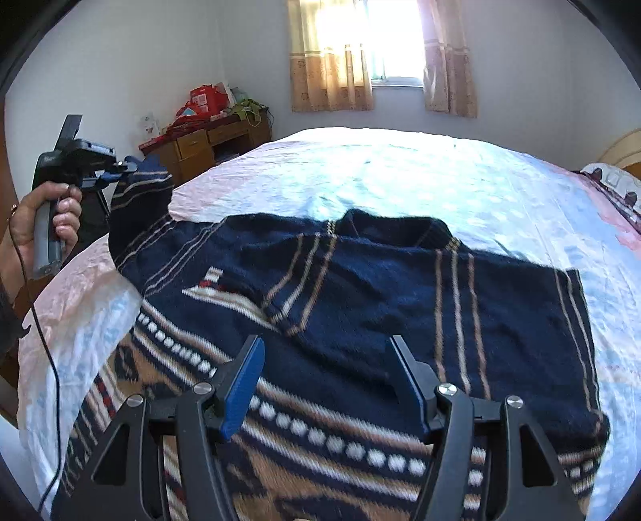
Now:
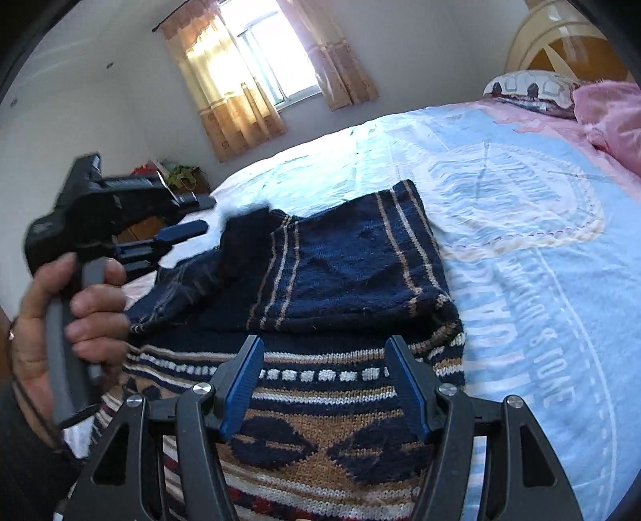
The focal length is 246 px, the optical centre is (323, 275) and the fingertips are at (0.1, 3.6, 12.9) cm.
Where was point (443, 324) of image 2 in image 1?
[599, 445]
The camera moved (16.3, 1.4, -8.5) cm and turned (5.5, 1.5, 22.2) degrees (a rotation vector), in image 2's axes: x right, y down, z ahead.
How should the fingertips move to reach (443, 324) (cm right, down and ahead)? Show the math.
Same point in image 1: (599, 445)
Lens distortion: too large to triangulate
Depth by eye ≈ 13.2 cm
Right of the camera ≈ 7.2 cm
Down from the camera ≈ 2.9 cm
From the fingertips = (right, down, depth) - fingertips = (7.2, 2.9, 13.2) - (0.1, 3.6, 12.9) = (7.1, -0.7, 0.3) cm
Would the fingertips close on that exact spot? no
